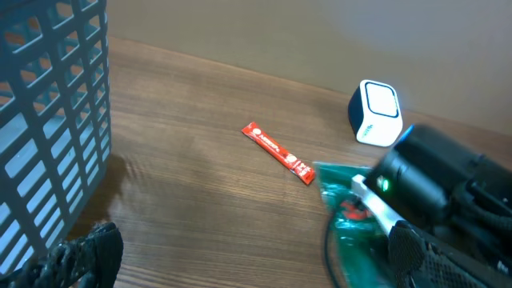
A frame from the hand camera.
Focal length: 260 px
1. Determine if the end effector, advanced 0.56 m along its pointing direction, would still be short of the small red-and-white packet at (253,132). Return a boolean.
false
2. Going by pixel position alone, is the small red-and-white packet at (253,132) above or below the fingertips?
above
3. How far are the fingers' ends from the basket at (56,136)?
18.9 cm
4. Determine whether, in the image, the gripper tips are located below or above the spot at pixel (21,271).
above
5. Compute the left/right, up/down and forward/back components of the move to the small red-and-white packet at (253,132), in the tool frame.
left by 0.7 cm, down by 11.8 cm and forward by 36.8 cm
